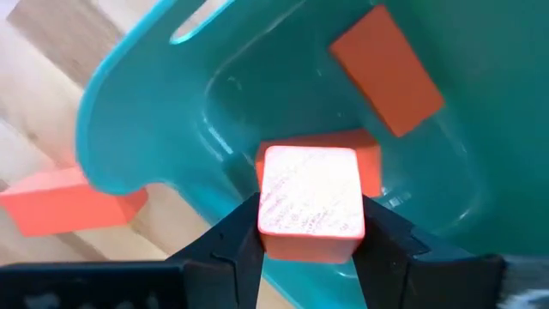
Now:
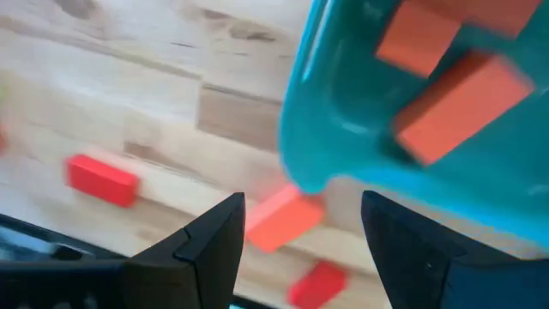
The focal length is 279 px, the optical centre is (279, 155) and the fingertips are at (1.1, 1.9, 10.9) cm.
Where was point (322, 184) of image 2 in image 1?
[132, 188]
